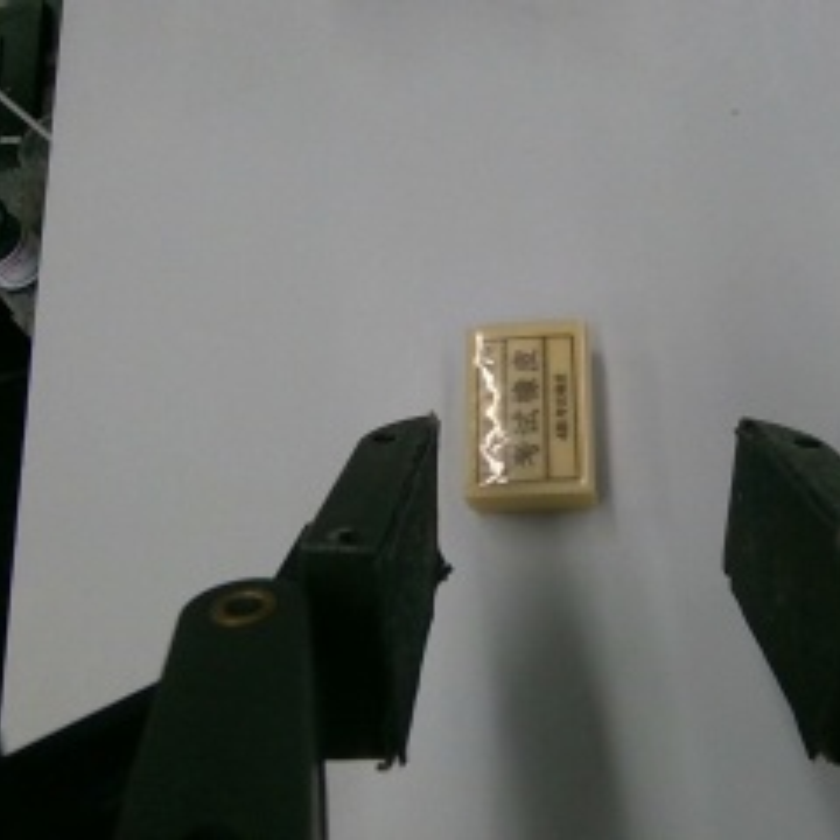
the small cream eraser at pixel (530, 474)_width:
0.021 metres
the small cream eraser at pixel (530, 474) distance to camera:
0.130 metres
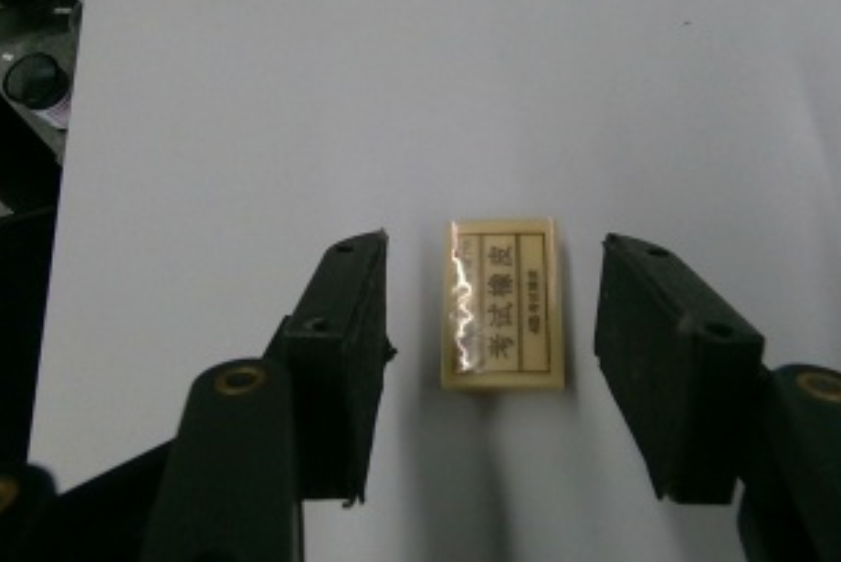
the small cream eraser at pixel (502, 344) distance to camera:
0.111 metres
